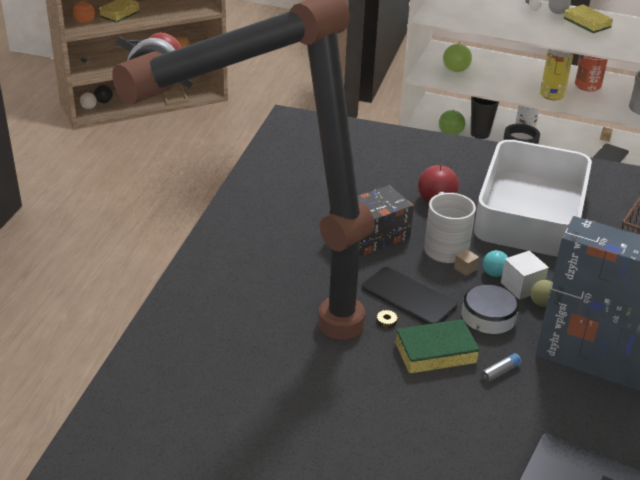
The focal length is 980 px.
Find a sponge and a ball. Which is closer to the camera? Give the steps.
Sponge: pixel (436, 346), depth ≈ 143.7 cm
Ball: pixel (494, 263), depth ≈ 159.2 cm
Compare the depths: 143.7 < 159.2
Closer to the camera: sponge
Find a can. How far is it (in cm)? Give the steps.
Pixel: (490, 309)
Endpoints: (462, 305), (517, 314)
Apparent size = sqrt((517 - 462)^2 + (314 - 305)^2) = 56 px
Physical size ≈ 8.4 cm
Depth = focal length * physical size / apparent size = 980 * 8.4 / 56 = 147.0 cm
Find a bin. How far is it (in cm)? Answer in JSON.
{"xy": [531, 193], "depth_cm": 181.6}
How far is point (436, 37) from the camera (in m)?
4.065
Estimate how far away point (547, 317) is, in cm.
142.2
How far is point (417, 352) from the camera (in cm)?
142.5
